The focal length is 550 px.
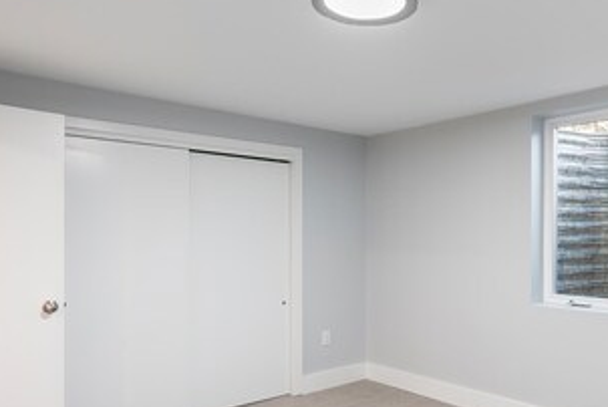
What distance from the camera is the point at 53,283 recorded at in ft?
10.7

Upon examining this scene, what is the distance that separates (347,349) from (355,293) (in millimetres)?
506

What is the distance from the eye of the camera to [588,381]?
10.2 feet

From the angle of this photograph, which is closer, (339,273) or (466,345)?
(466,345)

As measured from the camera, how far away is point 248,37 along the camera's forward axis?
2.71 m

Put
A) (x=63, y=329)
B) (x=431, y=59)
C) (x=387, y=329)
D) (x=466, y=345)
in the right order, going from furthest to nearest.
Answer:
(x=387, y=329) > (x=466, y=345) > (x=63, y=329) > (x=431, y=59)

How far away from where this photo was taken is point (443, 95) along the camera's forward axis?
3.51 metres

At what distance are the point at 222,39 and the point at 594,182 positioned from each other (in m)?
2.48

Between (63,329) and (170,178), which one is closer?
(63,329)

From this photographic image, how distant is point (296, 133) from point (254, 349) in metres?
1.77

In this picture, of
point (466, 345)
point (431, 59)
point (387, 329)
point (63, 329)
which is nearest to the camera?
point (431, 59)

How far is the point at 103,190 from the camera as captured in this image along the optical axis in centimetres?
383

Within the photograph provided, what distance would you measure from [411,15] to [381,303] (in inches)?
119

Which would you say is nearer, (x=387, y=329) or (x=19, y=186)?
(x=19, y=186)

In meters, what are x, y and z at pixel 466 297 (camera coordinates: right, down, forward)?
(1.26, 0.72, 4.00)

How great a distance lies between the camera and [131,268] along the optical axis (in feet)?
12.8

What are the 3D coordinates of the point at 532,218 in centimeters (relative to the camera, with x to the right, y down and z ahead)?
(159, 10, 354)

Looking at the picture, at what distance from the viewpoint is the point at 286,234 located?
4.63 metres

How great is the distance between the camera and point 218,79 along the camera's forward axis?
3.45 meters

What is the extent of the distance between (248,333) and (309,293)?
0.59 metres

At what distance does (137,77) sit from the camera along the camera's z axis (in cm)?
351

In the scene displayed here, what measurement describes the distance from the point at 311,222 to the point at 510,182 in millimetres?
1725

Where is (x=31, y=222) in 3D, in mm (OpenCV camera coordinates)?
(-1389, 119, 3227)
